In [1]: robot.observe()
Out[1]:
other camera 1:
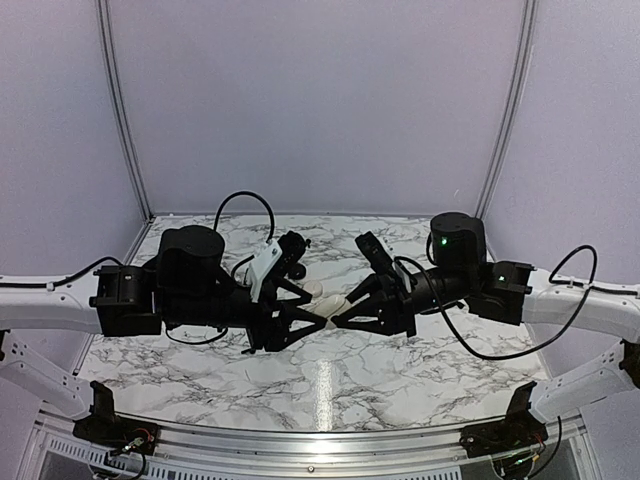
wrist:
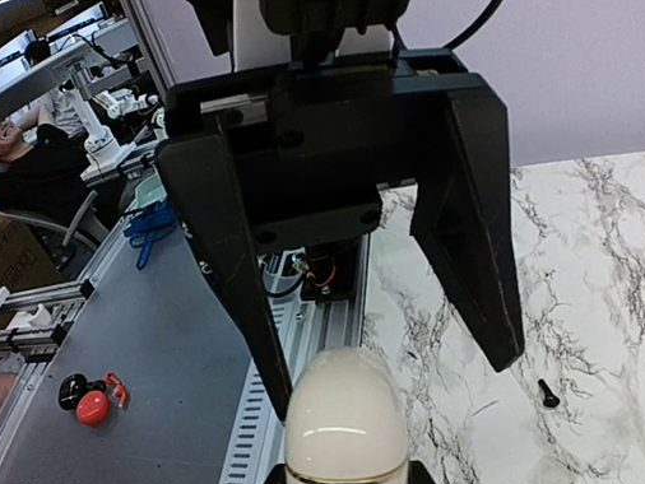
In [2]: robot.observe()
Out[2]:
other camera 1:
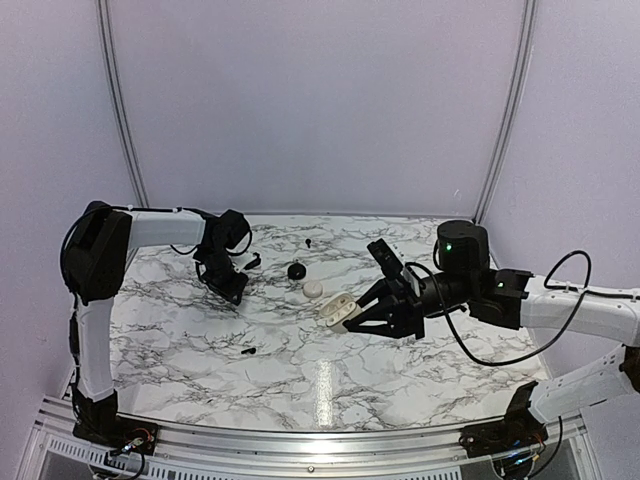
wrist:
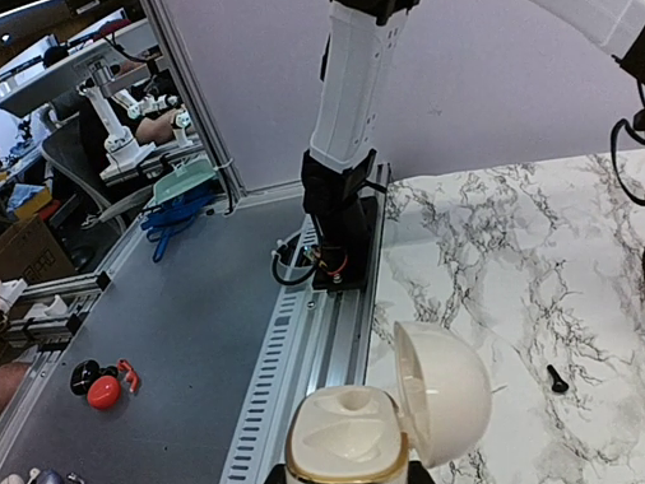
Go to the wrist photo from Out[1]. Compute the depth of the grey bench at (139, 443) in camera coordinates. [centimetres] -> 43.1 cm
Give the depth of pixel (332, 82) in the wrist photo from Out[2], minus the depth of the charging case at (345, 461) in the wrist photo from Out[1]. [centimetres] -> 34.3 cm
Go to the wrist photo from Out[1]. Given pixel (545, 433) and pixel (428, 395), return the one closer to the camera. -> pixel (545, 433)
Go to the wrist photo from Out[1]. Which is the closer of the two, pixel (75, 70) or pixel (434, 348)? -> pixel (434, 348)
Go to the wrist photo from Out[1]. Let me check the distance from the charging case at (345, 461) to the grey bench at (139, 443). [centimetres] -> 45.3 cm
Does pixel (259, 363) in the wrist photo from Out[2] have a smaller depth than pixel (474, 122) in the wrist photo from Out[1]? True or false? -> false
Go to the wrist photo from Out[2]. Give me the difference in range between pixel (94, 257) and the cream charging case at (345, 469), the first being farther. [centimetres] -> 274.3 cm
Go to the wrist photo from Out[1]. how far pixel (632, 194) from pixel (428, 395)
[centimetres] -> 42.2 cm
